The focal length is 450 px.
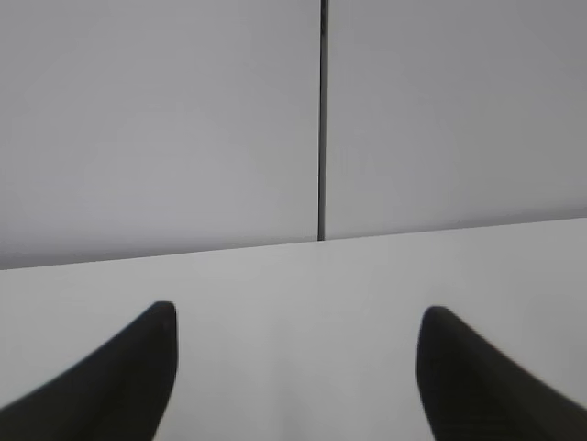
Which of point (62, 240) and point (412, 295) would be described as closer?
point (412, 295)

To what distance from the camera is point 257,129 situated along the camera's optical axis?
1.631ft

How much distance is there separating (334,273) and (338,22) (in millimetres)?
255

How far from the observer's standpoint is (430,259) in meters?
0.495

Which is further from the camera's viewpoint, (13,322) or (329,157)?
(329,157)

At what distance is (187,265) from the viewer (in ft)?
1.624

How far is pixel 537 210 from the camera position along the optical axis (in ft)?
1.958

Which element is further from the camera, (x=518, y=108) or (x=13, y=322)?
(x=518, y=108)

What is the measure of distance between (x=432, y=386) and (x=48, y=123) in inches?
18.86

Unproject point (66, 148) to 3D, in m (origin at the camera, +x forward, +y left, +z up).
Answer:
(0.483, 0.241, 0.061)

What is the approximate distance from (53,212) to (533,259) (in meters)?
0.533

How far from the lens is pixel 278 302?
1.437ft

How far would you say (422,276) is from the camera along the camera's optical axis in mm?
470

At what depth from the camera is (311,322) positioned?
41.3 cm

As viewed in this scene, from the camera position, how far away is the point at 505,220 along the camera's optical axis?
59.6cm

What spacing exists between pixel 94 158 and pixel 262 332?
10.44 inches

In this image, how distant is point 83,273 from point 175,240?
0.107 metres

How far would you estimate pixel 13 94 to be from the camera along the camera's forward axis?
44.9 centimetres

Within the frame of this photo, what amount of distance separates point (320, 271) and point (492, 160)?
256 mm

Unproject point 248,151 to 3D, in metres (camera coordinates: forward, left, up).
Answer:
(0.508, 0.051, 0.061)

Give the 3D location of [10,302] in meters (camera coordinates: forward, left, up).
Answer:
(0.450, 0.280, -0.096)
